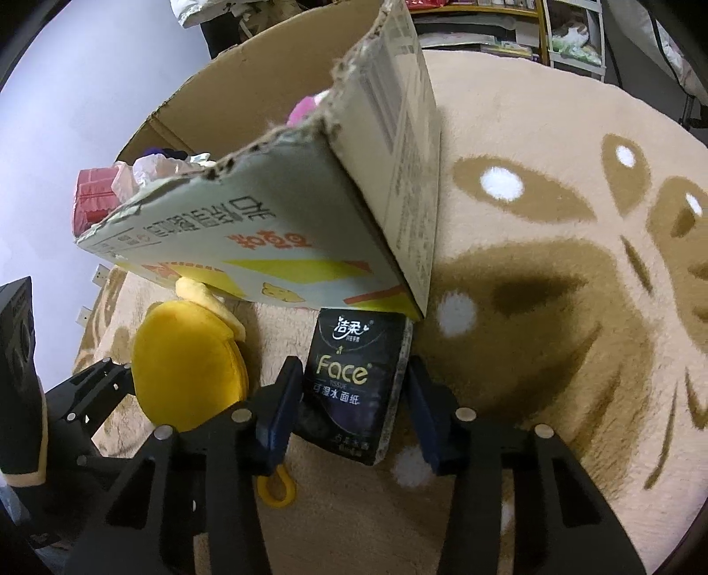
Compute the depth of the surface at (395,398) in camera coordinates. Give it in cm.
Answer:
Estimated at 9.6 centimeters.
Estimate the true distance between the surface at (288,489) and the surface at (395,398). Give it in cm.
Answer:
~7.2 centimeters
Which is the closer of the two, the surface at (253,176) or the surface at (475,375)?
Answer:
Looks like the surface at (253,176).
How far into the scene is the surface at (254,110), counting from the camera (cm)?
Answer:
Looks like 16.8 centimeters.
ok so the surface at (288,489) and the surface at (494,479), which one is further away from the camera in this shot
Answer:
The surface at (288,489) is deeper.
